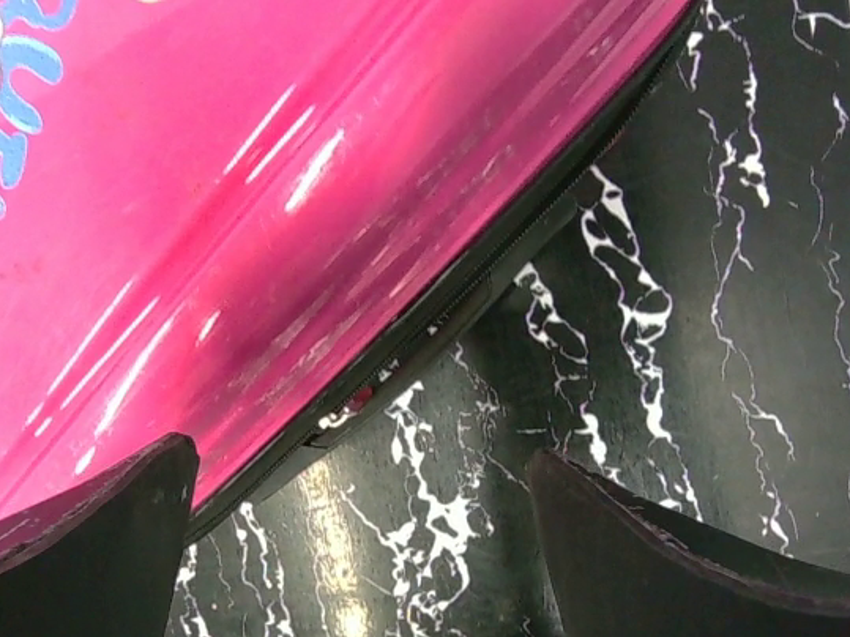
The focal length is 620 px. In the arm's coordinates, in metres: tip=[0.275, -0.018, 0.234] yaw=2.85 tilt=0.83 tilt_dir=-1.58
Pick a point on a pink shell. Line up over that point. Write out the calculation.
Pink shell: pixel (172, 191)
Where the gripper would land: (473, 388)
Error right in the image ≈ -0.044 m
Error up in the image ≈ 0.066 m
Image right, in the arm's axes = (cos(yaw), sin(yaw)) = (cos(2.85), sin(2.85)) = (-0.958, 0.287)
Image up, in the arm's axes = (-sin(yaw), cos(yaw)) = (-0.287, -0.958)
Move = error right * image right + error up * image up = -0.044 * (-0.958, 0.287) + 0.066 * (-0.287, -0.958) = (0.023, -0.076) m
New position = tip + move = (0.275, -0.018) + (0.023, -0.076) = (0.298, -0.094) m
Distance to move = sqrt(0.023^2 + (-0.076)^2) = 0.079 m
Lined up before moving (within 0.02 m)? 0.079 >= 0.02, so no
